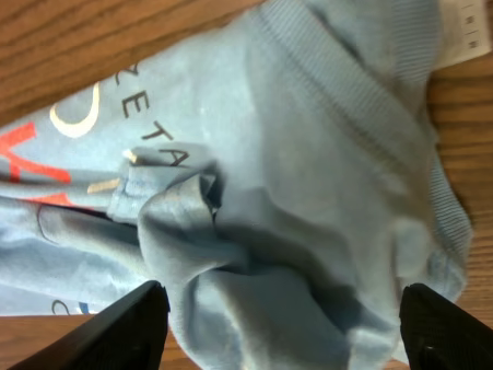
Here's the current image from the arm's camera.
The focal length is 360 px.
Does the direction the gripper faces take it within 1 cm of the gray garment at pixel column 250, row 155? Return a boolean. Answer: false
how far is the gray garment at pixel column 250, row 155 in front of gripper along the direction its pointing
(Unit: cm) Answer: 6.6 cm
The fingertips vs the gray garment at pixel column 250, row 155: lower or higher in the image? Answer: lower
